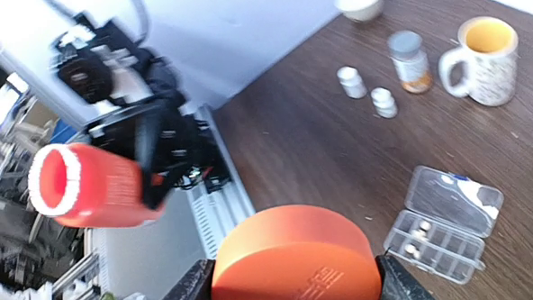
If a person has spotted the orange cap near (297,267), is looking rightward in the picture the right advice for finding the orange bottle near (85,186)?
=> no
Which vertical line of a 3x3 composition grid lies farther from the orange bottle near (85,186): right or left?
=> right
If the next step is grabbing the mug, which way, left or right in the camera image, should the gripper head?
=> right
If the orange cap near (297,267) is dragged toward the mug, which side of the orange cap near (297,267) leads, left or right?
=> right
If you crop this photo from the bottom edge upward, is the orange cap near (297,267) the last of the two to be cut away, compared with the mug?
=> no
